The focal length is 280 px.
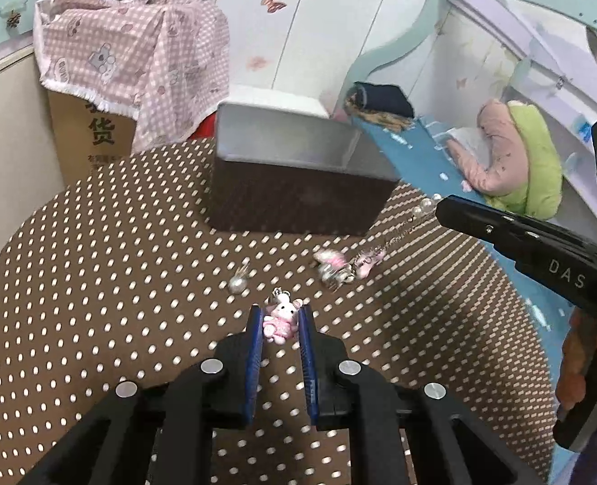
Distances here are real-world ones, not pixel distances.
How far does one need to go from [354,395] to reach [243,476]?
0.098 meters

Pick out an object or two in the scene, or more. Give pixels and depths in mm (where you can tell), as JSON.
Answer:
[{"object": "thin pearl chain", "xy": [422, 212]}, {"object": "pink checked cloth", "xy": [132, 54], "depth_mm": 497}, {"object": "loose pearl earring", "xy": [239, 282], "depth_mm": 179}, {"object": "pink bunny charm", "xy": [281, 319], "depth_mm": 128}, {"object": "worktop", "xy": [101, 303], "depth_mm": 145}]

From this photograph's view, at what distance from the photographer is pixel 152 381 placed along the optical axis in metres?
0.128

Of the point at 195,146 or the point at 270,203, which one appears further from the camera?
the point at 195,146

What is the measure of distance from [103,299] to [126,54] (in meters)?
0.696

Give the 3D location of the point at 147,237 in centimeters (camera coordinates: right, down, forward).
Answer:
(-11.3, -0.4, 19.0)

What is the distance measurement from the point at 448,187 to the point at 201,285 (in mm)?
1201

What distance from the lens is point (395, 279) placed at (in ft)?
0.765

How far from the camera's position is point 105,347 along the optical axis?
12.9cm

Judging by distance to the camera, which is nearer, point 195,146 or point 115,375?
point 115,375

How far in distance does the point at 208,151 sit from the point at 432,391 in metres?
0.291

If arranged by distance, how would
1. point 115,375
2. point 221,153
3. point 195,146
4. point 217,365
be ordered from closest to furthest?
point 217,365
point 115,375
point 221,153
point 195,146

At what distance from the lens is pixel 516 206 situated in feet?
3.569

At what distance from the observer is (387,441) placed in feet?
0.168

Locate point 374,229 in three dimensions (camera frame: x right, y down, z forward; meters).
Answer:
(0.075, -0.013, 0.269)

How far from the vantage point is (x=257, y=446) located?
122mm

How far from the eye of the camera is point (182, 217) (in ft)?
0.696

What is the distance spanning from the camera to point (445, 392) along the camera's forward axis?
6.6 cm
